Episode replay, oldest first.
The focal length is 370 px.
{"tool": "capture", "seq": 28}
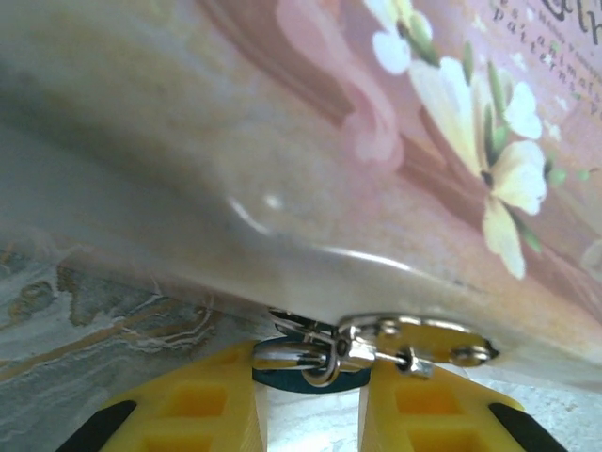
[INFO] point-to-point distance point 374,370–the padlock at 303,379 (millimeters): 16
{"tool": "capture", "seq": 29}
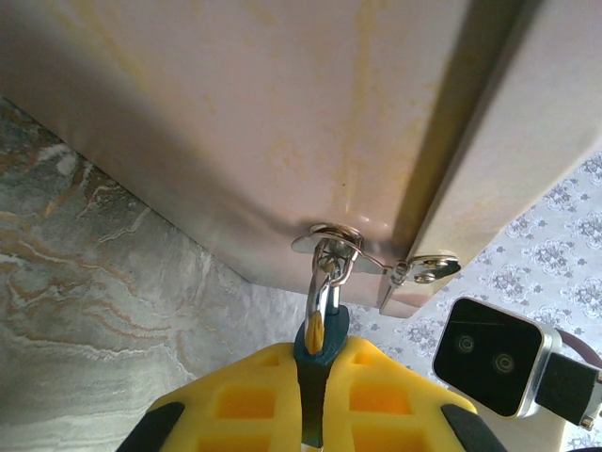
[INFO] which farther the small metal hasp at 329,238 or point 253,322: point 253,322
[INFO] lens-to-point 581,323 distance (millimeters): 605
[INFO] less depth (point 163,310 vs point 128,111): point 128,111
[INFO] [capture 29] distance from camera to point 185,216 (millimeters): 108
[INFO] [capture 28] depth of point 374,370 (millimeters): 76
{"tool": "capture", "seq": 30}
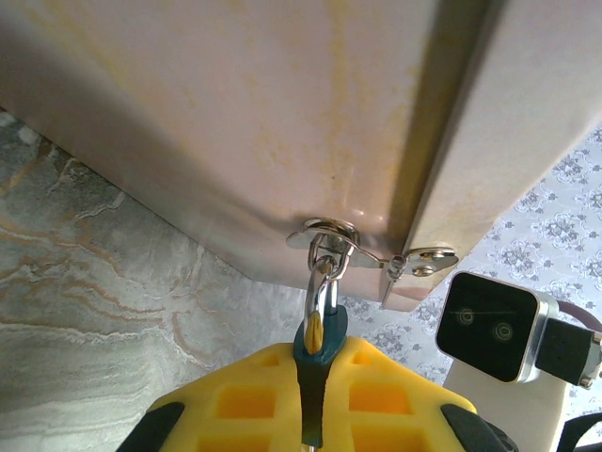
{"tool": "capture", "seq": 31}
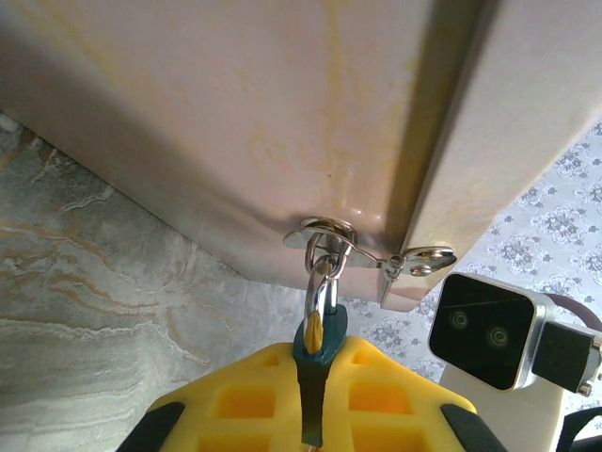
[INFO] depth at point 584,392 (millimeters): 140
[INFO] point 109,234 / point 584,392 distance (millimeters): 175
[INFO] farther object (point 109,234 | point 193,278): point 193,278
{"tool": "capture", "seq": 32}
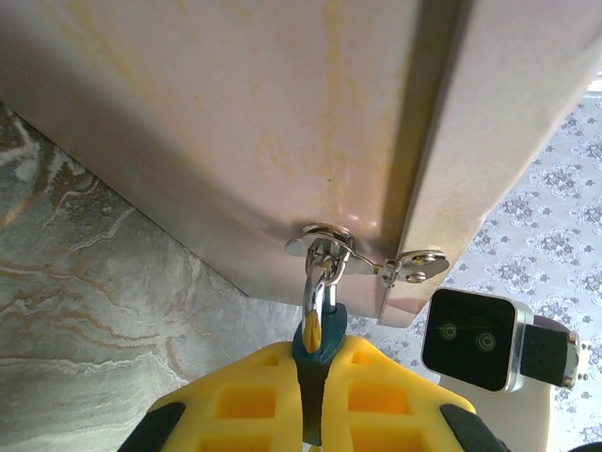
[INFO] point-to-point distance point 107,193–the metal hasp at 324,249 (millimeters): 56
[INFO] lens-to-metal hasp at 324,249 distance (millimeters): 89
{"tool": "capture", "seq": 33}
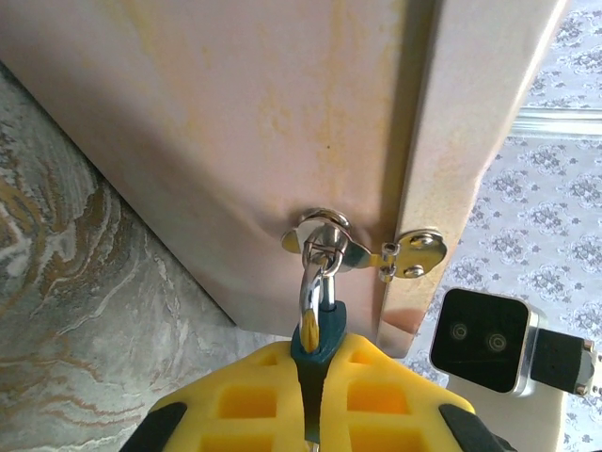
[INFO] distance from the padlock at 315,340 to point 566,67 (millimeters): 710
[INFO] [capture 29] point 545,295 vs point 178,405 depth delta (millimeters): 561
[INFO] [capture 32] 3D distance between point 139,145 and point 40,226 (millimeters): 27
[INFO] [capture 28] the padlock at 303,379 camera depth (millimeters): 81
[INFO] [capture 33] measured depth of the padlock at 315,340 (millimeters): 81
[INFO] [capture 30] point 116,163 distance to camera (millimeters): 78
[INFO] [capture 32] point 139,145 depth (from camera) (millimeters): 71
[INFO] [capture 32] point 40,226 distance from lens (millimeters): 74
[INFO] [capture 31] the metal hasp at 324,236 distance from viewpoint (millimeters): 92
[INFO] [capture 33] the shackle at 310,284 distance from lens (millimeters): 81
